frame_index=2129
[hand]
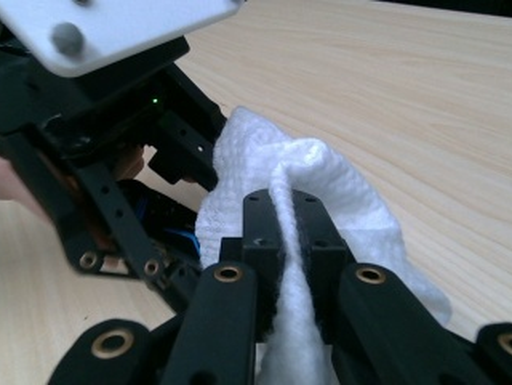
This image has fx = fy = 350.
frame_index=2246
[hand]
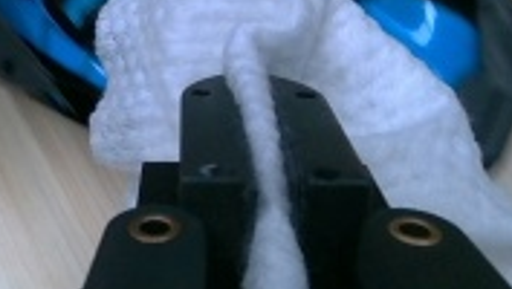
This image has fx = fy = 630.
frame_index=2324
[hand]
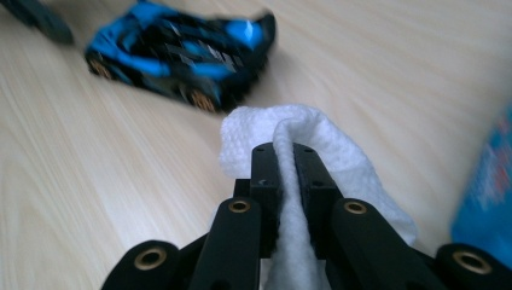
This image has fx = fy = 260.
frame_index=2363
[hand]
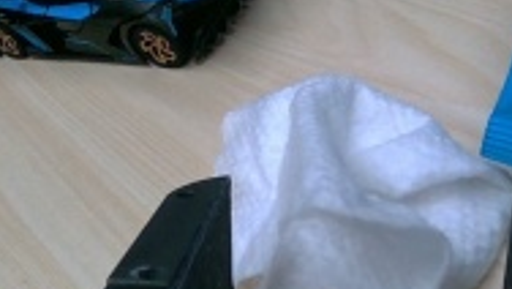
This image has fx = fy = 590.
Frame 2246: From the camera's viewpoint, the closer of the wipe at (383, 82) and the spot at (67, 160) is the wipe at (383, 82).
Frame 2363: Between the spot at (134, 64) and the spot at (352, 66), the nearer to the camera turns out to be the spot at (352, 66).
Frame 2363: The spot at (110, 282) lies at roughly 6.9 centimeters from the camera.
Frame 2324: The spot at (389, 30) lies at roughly 19.2 centimeters from the camera.
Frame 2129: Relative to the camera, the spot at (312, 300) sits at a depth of 7.9 centimeters.
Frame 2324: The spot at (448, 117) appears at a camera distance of 15.0 centimeters.
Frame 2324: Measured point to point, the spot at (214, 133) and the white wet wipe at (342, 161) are 8.2 centimeters apart.
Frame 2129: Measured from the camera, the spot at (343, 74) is 32.6 centimeters away.
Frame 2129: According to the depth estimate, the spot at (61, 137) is 11.8 centimeters from the camera.
